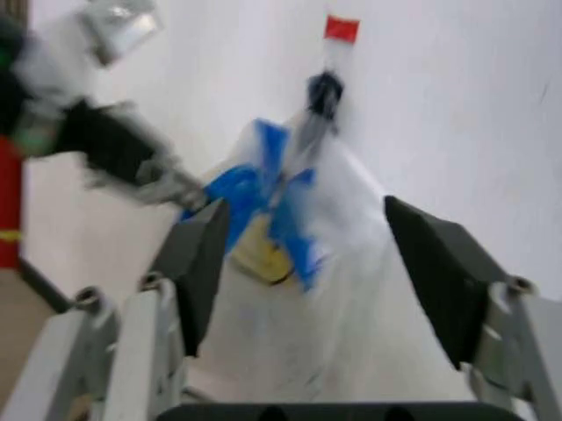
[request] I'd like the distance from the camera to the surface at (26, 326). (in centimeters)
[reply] ~74cm
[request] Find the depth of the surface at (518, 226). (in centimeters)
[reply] ~38cm
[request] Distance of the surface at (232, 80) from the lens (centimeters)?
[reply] ~52cm
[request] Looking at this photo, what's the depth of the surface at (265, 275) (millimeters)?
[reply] ~514mm
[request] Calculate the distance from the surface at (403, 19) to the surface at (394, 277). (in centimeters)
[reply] ~29cm
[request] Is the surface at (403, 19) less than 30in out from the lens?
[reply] Yes
